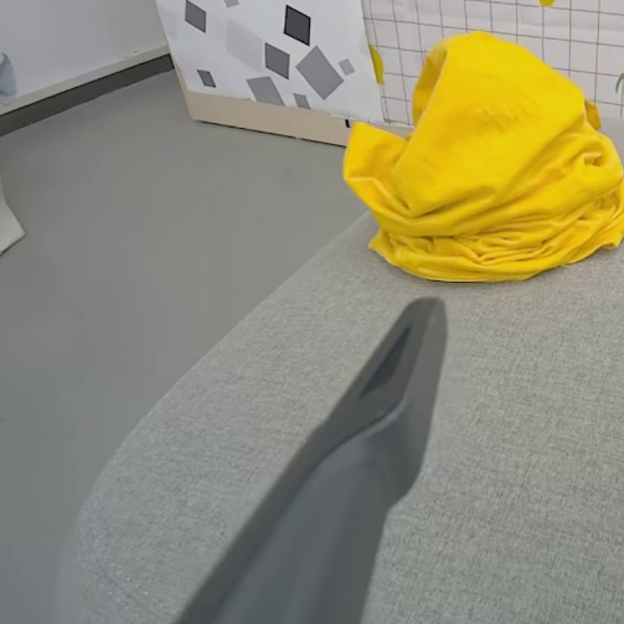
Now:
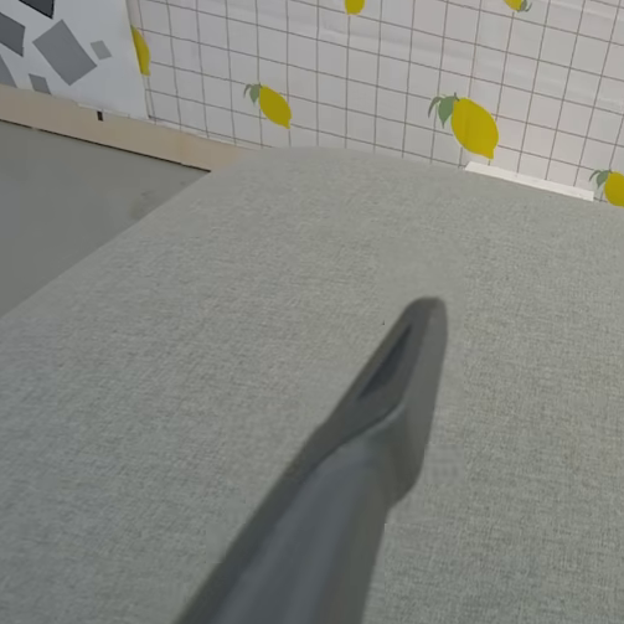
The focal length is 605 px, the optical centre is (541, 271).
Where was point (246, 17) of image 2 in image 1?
[456, 23]
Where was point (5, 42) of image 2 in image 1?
[275, 69]
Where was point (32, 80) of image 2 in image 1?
[296, 98]
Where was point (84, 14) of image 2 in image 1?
[333, 38]
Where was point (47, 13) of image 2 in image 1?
[305, 41]
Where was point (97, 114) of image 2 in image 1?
[345, 122]
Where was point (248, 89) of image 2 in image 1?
hidden
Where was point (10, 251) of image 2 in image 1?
[291, 231]
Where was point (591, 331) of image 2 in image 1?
out of view
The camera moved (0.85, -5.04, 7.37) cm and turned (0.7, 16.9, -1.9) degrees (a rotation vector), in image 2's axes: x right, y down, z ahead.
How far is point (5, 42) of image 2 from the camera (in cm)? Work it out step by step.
In image 1: (275, 69)
Lens distortion: too large to triangulate
Estimated depth ≈ 96.2 cm
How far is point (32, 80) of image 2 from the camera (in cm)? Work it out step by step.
In image 1: (296, 98)
Lens distortion: too large to triangulate
Estimated depth ≈ 99.5 cm
